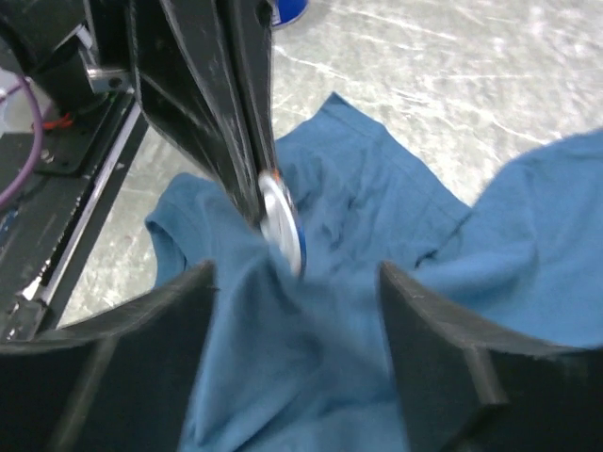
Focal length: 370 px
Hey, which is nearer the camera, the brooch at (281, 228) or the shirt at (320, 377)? The brooch
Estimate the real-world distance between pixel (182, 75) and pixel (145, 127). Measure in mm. Around 264 mm
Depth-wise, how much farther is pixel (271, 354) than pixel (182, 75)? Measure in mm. Around 102 mm
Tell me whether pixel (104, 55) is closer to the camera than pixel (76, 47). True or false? True
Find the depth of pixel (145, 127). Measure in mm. Around 390 mm
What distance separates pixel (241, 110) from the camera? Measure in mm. Around 142 mm
